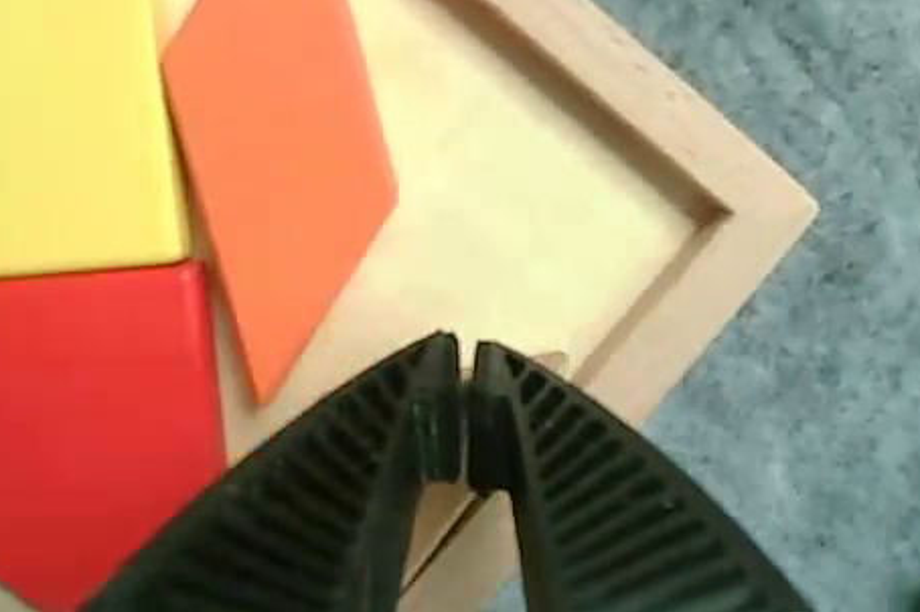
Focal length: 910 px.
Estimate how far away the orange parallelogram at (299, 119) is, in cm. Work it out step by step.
Actual size ~ 2.5 cm
Edges: (181, 150), (373, 101)
Apparent size = sqrt((373 - 181)**2 + (150 - 101)**2) = 198 px
Depth = focal length * actual size / apparent size = 910 * 2.5 / 198 = 11.5 cm
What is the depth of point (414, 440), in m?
0.110
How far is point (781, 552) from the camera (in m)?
0.142
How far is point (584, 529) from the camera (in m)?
0.090
